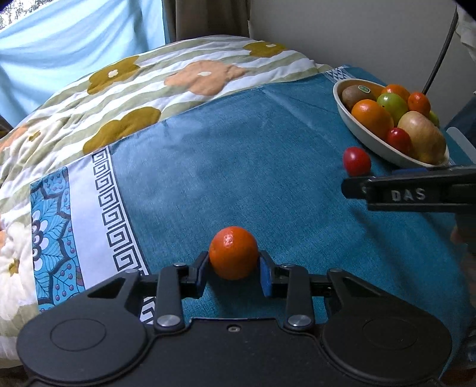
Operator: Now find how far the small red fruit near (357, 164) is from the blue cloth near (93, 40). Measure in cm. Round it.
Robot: 147 centimeters
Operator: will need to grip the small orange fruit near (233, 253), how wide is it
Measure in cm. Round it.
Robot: 3 centimeters
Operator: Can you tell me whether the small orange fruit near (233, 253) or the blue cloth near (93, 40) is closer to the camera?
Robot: the small orange fruit
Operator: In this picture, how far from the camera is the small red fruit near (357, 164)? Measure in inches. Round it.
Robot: 8 inches
